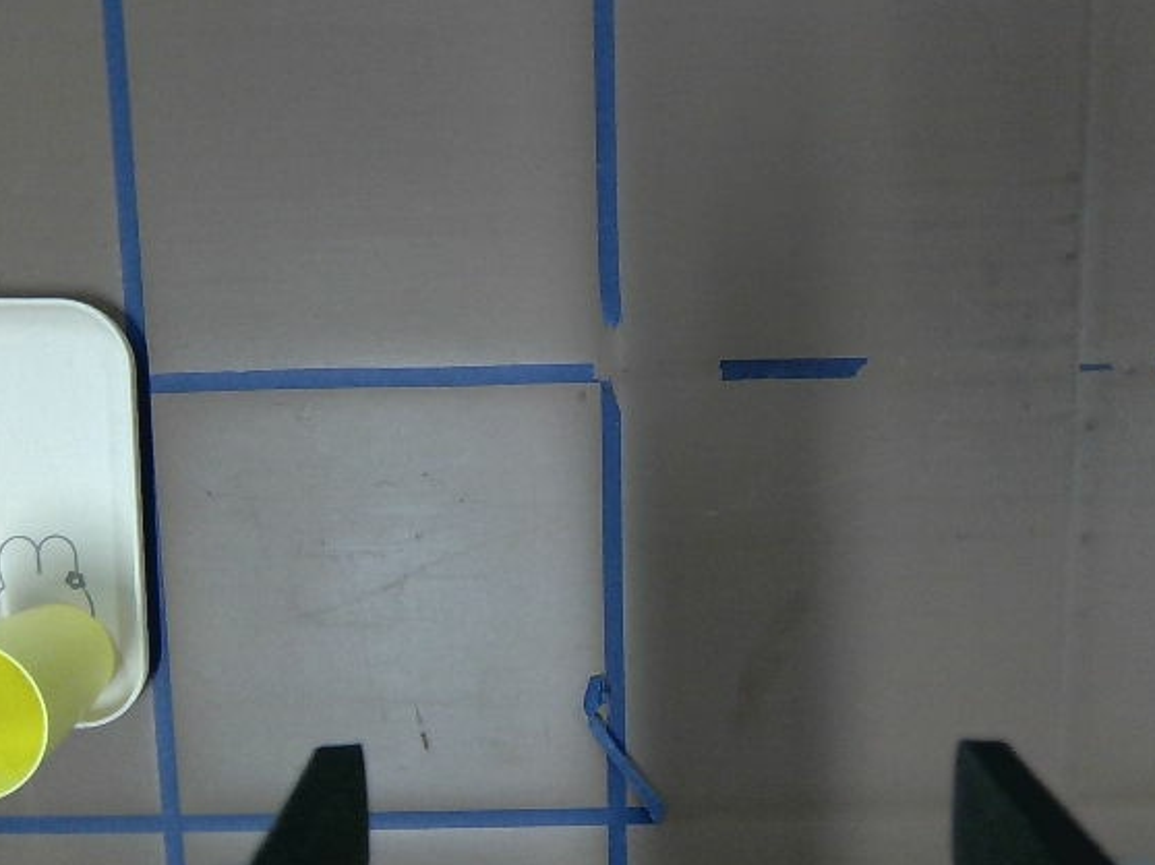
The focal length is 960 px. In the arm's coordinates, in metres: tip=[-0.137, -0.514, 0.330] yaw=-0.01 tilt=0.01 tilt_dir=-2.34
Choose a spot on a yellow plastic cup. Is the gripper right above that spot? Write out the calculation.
Yellow plastic cup: at (9, 690)
Going straight down, the gripper lands at: (620, 448)
Offset right in the picture ~ -0.307 m
Offset up in the picture ~ -0.117 m
Picture right, in the arm's axes = (cos(yaw), sin(yaw)) = (cos(-0.01), sin(-0.01)) = (1.000, -0.010)
Picture up, in the arm's axes = (-sin(yaw), cos(yaw)) = (0.010, 1.000)
Move = offset right * picture right + offset up * picture up = -0.307 * (1.000, -0.010) + (-0.117) * (0.010, 1.000) = (-0.308, -0.114) m
New position = tip + move = (-0.137, -0.514) + (-0.308, -0.114) = (-0.445, -0.628) m
Distance to move = sqrt((-0.308)**2 + (-0.114)**2) = 0.328 m
Lined up (within 0.02 m)? 0.328 >= 0.02, so no
